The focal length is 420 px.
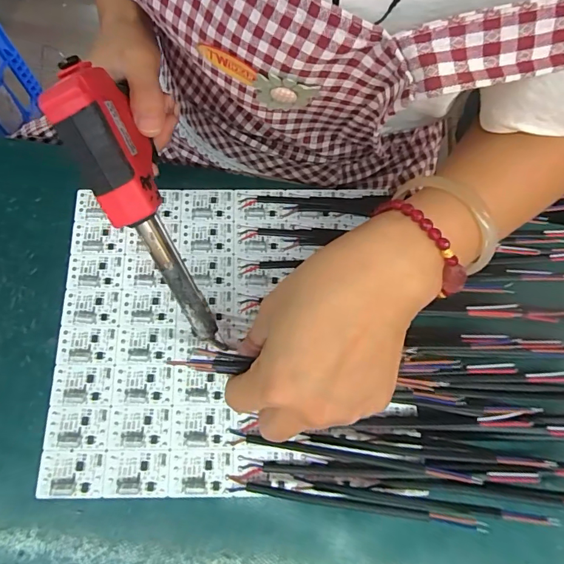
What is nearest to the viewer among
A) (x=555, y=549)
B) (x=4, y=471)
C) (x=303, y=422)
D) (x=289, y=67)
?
(x=289, y=67)

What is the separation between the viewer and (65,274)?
29.4cm

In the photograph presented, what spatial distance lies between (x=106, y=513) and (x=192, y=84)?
0.31 meters

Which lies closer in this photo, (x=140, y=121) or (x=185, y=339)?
(x=140, y=121)

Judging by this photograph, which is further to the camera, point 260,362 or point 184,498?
point 184,498

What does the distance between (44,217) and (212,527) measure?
240 millimetres

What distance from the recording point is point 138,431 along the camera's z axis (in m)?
0.28

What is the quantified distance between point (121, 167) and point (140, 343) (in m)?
0.13

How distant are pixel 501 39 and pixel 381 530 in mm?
273

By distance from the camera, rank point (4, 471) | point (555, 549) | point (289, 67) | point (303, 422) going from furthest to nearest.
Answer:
point (555, 549) > point (4, 471) > point (303, 422) > point (289, 67)

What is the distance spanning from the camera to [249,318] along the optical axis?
11.95 inches

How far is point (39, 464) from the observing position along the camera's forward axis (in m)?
0.27

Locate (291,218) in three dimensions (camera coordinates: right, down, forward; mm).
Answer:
(6, -51, 319)

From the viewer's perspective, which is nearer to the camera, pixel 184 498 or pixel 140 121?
pixel 140 121

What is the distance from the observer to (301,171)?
37.7cm

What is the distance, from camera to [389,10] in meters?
0.18

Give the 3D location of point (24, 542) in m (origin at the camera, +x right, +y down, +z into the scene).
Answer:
(-0.153, 0.150, 0.260)

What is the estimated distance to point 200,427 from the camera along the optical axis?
11.26 inches

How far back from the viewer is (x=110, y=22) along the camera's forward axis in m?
0.27

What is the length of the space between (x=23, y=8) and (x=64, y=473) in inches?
57.58

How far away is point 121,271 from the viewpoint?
0.981 feet

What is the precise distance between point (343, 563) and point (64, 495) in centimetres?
17.1

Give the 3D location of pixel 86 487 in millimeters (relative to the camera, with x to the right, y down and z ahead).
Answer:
(-122, 123, 271)
